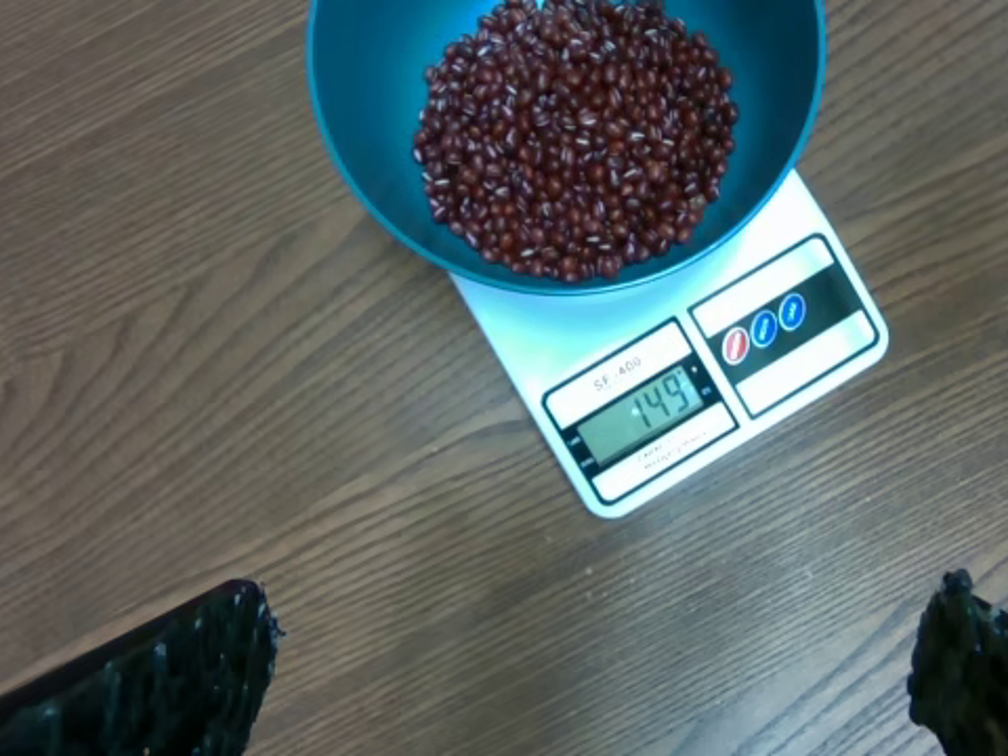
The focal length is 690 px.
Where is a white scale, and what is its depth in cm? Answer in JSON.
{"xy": [666, 366], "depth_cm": 29.2}
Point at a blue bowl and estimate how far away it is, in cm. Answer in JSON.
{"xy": [376, 38], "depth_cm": 24.7}
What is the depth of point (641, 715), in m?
0.298
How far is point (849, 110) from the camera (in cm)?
32.2
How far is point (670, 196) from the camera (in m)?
0.265
